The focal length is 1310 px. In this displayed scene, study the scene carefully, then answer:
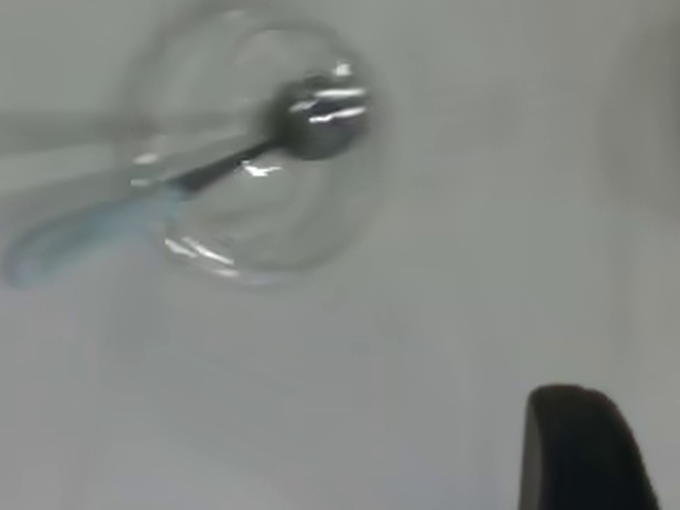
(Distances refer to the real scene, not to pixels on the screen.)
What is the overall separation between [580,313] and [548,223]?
0.039 meters

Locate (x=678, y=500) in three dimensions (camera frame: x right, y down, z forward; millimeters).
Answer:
(137, 99, 545)

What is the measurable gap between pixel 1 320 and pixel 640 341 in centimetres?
26.4

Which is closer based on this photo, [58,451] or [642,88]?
[58,451]

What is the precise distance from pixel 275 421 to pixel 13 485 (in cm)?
8.8

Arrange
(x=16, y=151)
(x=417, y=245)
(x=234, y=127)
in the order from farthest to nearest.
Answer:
(x=417, y=245) → (x=234, y=127) → (x=16, y=151)

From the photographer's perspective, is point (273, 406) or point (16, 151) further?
point (273, 406)

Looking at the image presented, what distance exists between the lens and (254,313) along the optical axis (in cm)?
41.8

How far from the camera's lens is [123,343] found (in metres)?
0.392

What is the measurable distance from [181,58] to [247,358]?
3.84 inches

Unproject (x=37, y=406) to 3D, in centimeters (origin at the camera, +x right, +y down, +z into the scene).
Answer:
(-8.6, 4.3, 37.8)

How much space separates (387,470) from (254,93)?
0.140 meters

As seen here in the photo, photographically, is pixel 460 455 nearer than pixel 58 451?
No

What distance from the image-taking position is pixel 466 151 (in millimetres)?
463

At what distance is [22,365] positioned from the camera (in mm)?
374

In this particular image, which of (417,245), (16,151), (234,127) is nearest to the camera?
(16,151)

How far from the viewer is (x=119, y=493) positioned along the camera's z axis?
15.59 inches

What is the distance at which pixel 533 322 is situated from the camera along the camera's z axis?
0.489 m

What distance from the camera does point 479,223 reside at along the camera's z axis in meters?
0.469

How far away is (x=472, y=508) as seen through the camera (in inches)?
18.88

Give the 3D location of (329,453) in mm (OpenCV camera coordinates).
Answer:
(-4, 66, 440)

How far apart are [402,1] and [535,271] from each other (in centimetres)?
11.5

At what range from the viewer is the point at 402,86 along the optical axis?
443 mm
